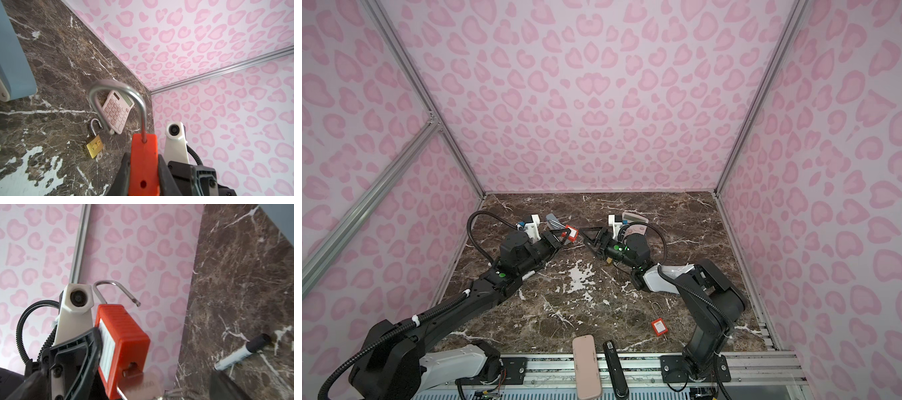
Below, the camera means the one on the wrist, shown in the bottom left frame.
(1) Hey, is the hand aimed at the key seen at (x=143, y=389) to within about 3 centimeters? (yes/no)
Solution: Yes.
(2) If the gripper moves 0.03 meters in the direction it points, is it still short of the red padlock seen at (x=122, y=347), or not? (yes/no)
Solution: No.
